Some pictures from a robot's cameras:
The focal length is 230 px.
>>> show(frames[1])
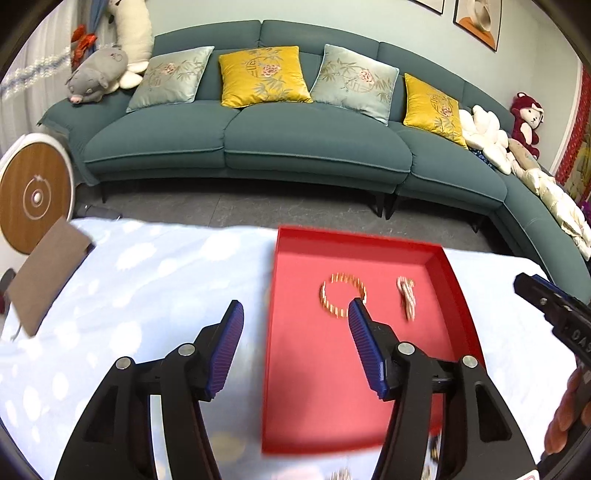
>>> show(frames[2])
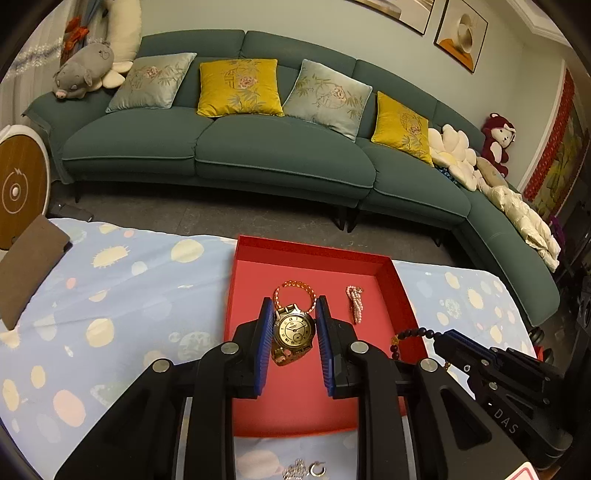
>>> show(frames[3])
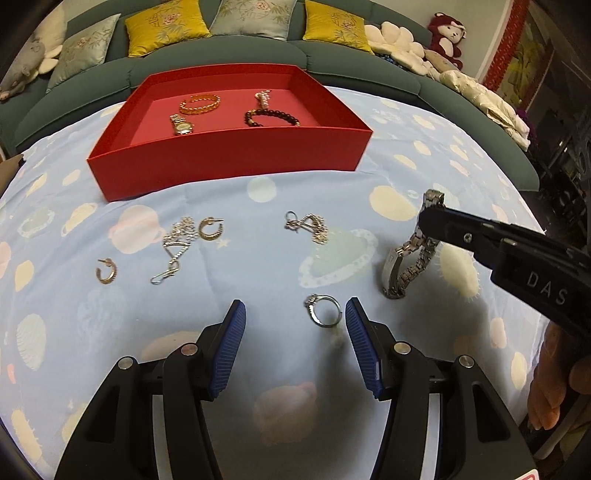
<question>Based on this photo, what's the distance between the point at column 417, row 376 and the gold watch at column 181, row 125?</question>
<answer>28.4 cm</answer>
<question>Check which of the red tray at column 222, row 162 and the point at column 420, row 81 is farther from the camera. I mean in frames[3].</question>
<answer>The point at column 420, row 81</answer>
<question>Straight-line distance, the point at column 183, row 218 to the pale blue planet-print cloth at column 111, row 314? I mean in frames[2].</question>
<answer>77.2 cm</answer>
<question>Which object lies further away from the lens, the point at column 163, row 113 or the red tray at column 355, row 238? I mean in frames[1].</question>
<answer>The point at column 163, row 113</answer>
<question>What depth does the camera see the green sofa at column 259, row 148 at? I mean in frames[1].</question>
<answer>69.9 cm</answer>
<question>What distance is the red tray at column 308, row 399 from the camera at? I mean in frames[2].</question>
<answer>21.0 cm</answer>
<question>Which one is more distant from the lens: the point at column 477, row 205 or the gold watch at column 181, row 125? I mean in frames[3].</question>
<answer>The point at column 477, row 205</answer>
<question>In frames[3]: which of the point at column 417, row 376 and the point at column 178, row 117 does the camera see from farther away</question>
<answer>The point at column 178, row 117</answer>
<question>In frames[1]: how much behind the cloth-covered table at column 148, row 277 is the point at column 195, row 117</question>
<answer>46.2 cm</answer>
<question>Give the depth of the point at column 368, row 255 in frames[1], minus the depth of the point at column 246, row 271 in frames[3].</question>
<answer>16.2 cm</answer>
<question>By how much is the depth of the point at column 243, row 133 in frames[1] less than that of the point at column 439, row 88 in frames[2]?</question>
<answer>48.6 cm</answer>
